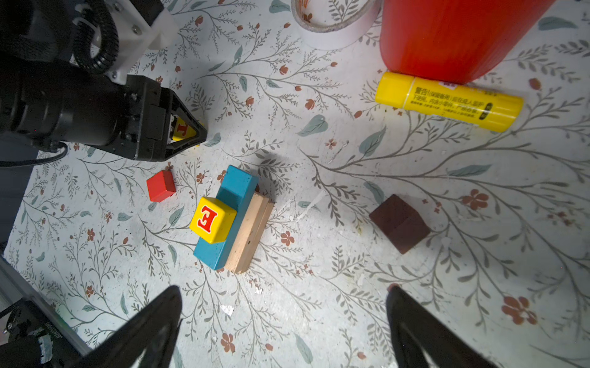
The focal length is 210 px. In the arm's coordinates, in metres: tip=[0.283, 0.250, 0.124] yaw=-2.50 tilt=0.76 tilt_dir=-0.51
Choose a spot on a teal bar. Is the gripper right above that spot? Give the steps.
Teal bar: pixel (243, 185)
Spot straight below the gripper: (324, 259)
Gap right in the image ≈ -0.065 m
Gap up in the image ≈ 0.066 m
Image right, in the arm's axes = (cos(yaw), sin(yaw)) = (cos(-2.50), sin(-2.50)) = (-0.801, -0.598)
Image up, in the arm's axes = (-sin(yaw), cos(yaw)) = (0.598, -0.801)
Move = gap right · image right + gap up · image up = -0.065 · (-0.801, -0.598) + 0.066 · (0.598, -0.801) = (0.092, -0.014) m
Target = tip + move = (0.283, 0.250) + (0.092, -0.014) = (0.375, 0.236) m
Length of the move = √(0.092² + (-0.014)²) = 0.093 m
Lined up (within 0.02 m)? 0.093 ≥ 0.02, so no
